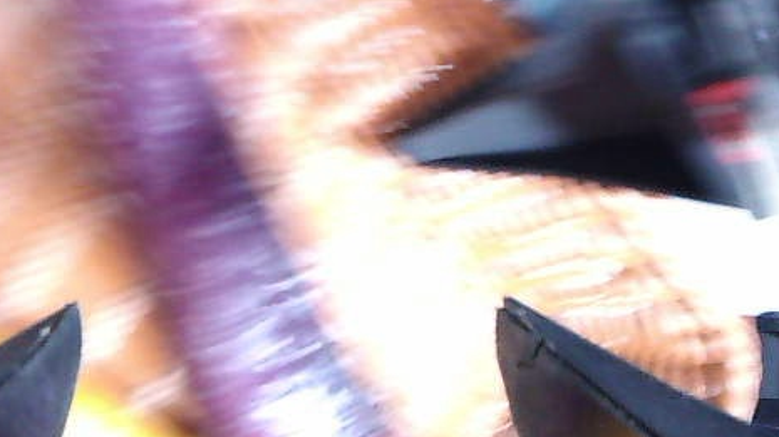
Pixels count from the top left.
How much up or down, in tool terms, separates the jaws' aim from the eggplant near (287, 411)? Give it in cm. Answer in a sentence. On the wrist cam picture, the eggplant near (287, 411) is away from where the fingers aim, vertically, by 4.0 centimeters down.
What forward advance puts the fingertips level with the eggplant near (287, 411)? Give it in cm. Answer in a sentence. Depth-wise, along the approach, the eggplant near (287, 411) lies in front of the fingers by 2.9 centimeters.
